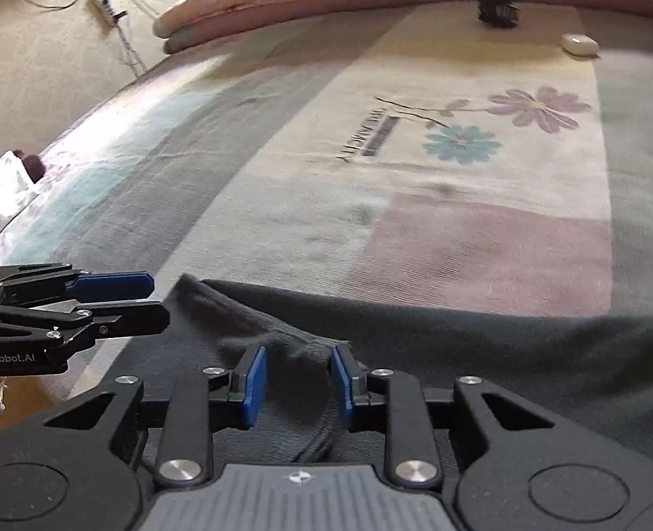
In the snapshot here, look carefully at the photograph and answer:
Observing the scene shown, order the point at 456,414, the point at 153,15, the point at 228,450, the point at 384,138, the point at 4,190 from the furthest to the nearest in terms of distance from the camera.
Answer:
the point at 153,15 → the point at 4,190 → the point at 384,138 → the point at 228,450 → the point at 456,414

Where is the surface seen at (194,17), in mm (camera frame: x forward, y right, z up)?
(1033, -403, 782)

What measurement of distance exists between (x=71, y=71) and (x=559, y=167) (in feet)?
6.03

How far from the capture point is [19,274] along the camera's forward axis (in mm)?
216

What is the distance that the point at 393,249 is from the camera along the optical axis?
0.28m

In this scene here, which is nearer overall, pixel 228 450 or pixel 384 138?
pixel 228 450

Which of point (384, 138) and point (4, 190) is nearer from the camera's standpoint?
point (384, 138)

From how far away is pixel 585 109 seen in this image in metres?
0.32

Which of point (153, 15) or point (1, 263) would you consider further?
point (153, 15)

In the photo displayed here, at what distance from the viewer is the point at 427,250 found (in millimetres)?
265

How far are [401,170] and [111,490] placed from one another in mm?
326

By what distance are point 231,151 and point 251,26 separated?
742mm

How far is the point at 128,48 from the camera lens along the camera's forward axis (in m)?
1.54

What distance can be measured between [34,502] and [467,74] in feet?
1.72

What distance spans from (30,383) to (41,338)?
23.2cm

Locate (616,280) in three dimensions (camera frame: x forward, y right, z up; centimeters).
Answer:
(20.1, 18.1, -0.9)

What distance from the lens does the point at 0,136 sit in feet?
3.74

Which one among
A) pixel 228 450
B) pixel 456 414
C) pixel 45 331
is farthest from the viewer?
pixel 228 450

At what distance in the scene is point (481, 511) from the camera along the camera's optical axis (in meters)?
0.04

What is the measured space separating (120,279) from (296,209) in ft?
0.51

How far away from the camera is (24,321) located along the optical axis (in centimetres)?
15.9

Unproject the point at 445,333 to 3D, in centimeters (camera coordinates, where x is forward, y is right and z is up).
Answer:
(20.1, 6.3, -3.5)

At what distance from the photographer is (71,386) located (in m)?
0.28
